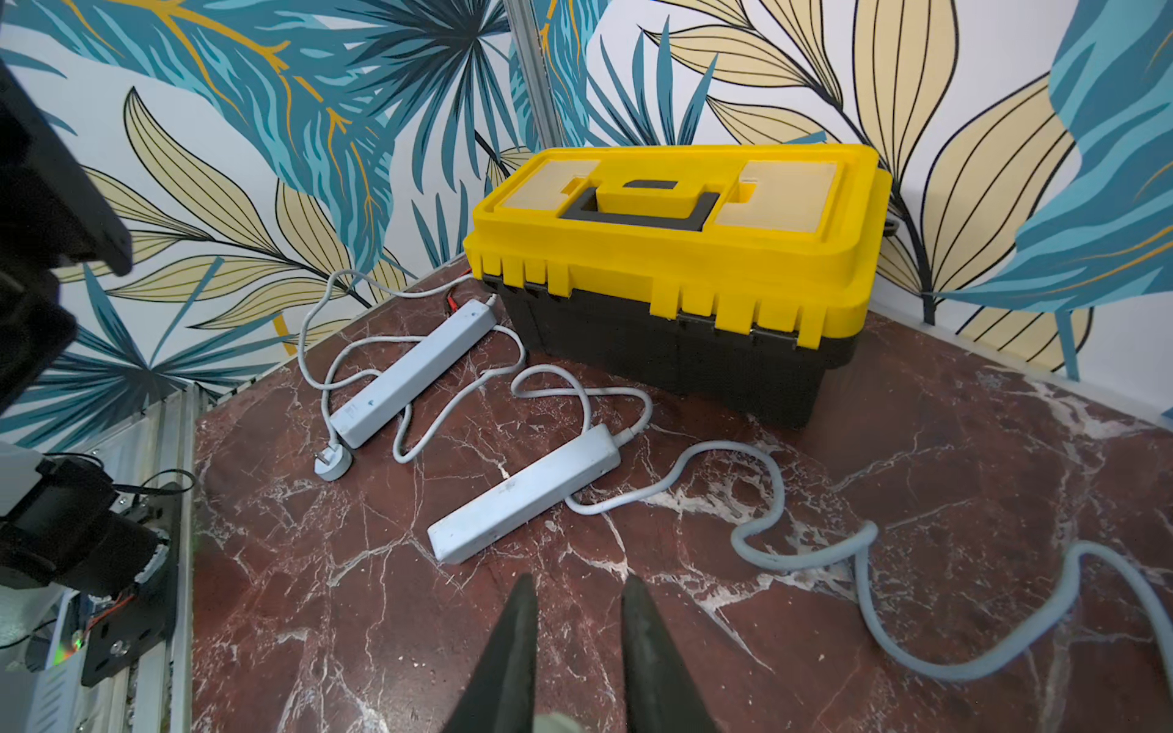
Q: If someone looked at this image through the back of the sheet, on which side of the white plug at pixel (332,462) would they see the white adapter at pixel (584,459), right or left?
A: left
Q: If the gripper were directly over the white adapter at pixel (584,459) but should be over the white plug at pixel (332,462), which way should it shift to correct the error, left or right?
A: left
